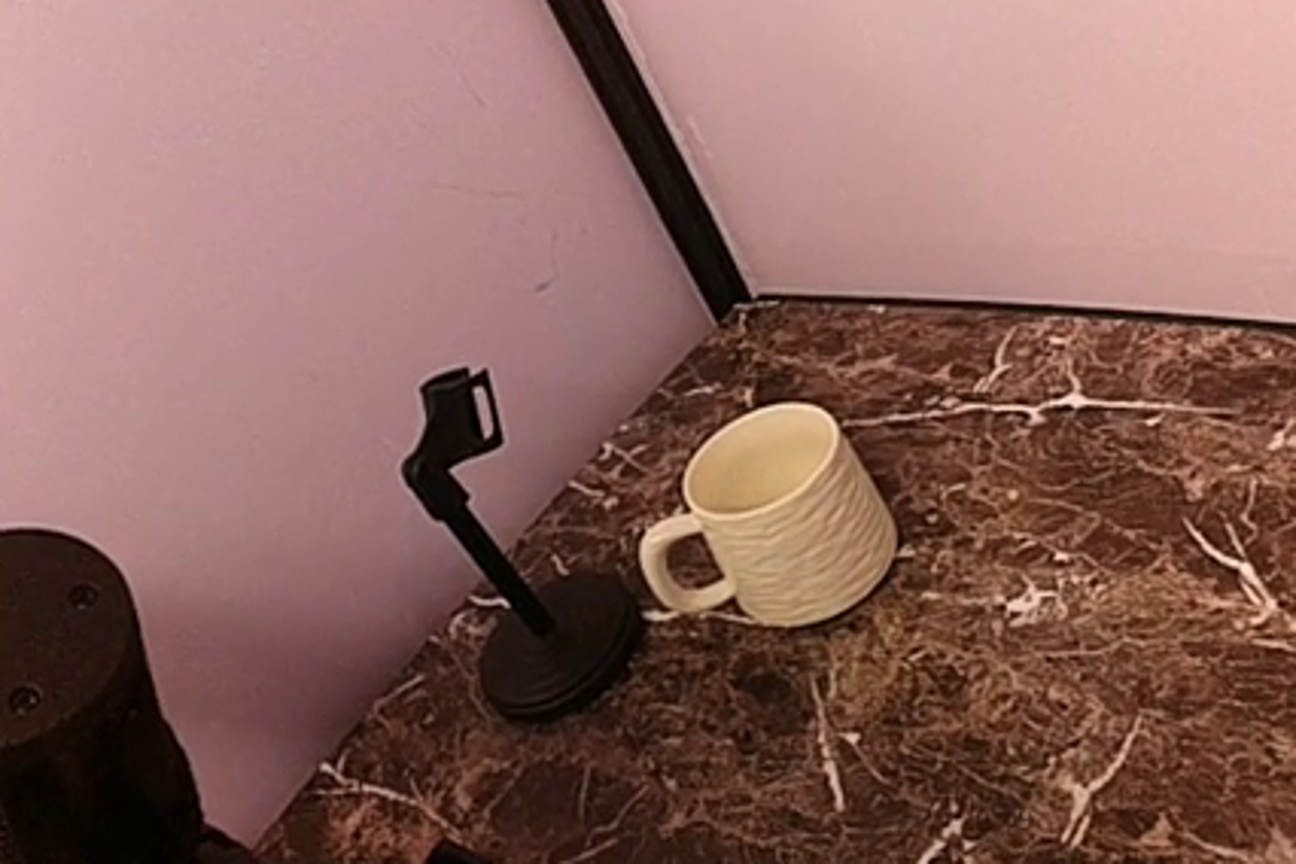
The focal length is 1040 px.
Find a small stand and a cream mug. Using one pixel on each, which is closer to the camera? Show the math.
Small stand: at (561, 646), depth: about 61.7 cm
Cream mug: at (789, 515), depth: about 52.5 cm
Depths: 52.5 < 61.7
Closer: cream mug
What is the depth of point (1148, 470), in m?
0.56
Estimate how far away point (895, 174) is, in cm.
73.2
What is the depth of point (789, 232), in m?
0.85
